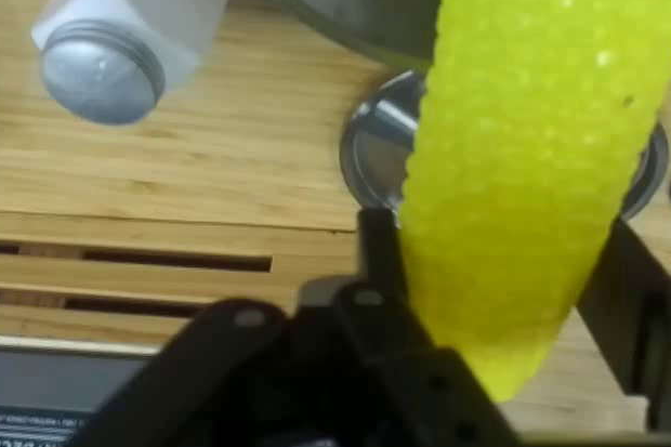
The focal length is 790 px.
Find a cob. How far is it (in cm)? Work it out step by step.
Location: (578, 9)
Edges: (441, 5), (666, 95)
Size in pixels = sqrt((666 - 441)^2 + (95 - 5)^2) = 242 px
True size: about 4.1 cm
Depth = focal length * true size / size in pixels = 790 * 4.1 / 242 = 13.4 cm
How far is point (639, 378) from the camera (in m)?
0.14
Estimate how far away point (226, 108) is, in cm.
31.1
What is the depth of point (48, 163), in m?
0.35
